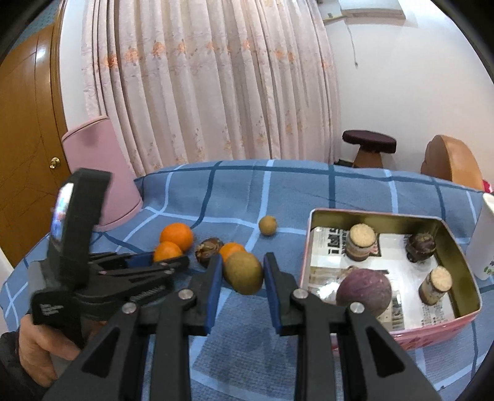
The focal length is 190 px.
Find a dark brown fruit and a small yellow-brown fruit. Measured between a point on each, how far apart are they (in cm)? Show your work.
Dark brown fruit: pixel (210, 247), depth ≈ 22.2 cm
Small yellow-brown fruit: pixel (242, 270), depth ≈ 10.2 cm
Difference across the image ≈ 3.9 cm
Depth difference = 22.2 − 10.2 = 12.0 cm
Total distance = √(difference across the image² + depth difference²) = √(3.9² + 12.0²) = 12.6 cm
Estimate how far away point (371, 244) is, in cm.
16.6
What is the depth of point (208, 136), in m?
1.139
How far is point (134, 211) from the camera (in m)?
0.366
